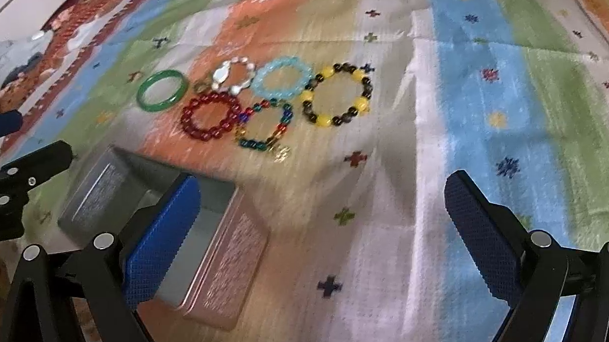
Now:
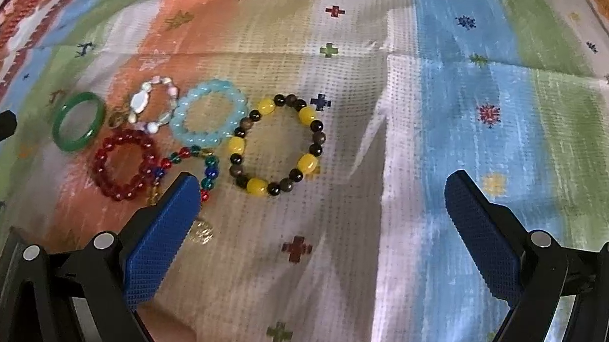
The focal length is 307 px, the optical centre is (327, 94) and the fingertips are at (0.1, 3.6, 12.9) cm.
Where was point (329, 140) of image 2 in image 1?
[375, 90]
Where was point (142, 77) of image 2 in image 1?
[221, 59]
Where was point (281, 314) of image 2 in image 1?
[345, 203]
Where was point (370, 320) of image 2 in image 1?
[414, 201]
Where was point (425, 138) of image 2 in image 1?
[443, 89]
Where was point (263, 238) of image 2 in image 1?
[329, 154]
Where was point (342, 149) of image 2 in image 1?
[385, 95]
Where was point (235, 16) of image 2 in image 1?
[295, 18]
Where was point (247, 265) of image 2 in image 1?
[317, 172]
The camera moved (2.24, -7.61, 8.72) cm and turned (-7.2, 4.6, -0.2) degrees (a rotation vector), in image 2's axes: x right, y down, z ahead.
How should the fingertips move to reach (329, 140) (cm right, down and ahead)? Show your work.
Same point in image 1: (375, 90)
Lens distortion: small
Corrected for the turn = (375, 90) rotated by (7.2, -4.6, 0.2) degrees = (350, 51)
Shift in y = 51 - 140 = -89 px
Pixels from centre = 51 - 94 = -43 px
Depth = (focal length · move down - pixels from centre · move ahead) / shift = (307 · (-7.61) - (-43) · 8.72) / (-89) = (-2336.27 - (-374.96)) / (-89) = -1961.31 / (-89) = 22.0 cm
Right of the camera = (x - centre x) · depth / focal length = (329 - 327) · 22.0 / 307 = 0.1 cm
Down from the camera = (y - centre y) · depth / focal length = (140 - 94) · 22.0 / 307 = 3.3 cm
Offset = (right, down, depth) - fingertips = (0.1, 3.3, 22.0) - (0.1, 3.6, 12.9) = (0.0, -0.3, 9.1) cm
Between the fingers? no
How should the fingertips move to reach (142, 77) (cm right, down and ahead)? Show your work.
Same point in image 1: (221, 59)
Lens distortion: large, but it mostly cancels out here
Corrected for the turn = (221, 59) rotated by (7.2, -4.6, 0.2) degrees = (190, 17)
Shift in y = 17 - 77 = -60 px
Pixels from centre = 17 - 94 = -77 px
Depth = (focal length · move down - pixels from centre · move ahead) / shift = (307 · (-7.61) - (-77) · 8.72) / (-60) = (-2336.27 - (-671.44)) / (-60) = -1664.83 / (-60) = 27.7 cm
Right of the camera ≈ -19.2 cm
Down from the camera ≈ -1.8 cm
Offset = (right, down, depth) - fingertips = (-19.2, -1.8, 27.7) - (0.1, 3.6, 12.9) = (-19.3, -5.4, 14.8) cm
Between the fingers? no
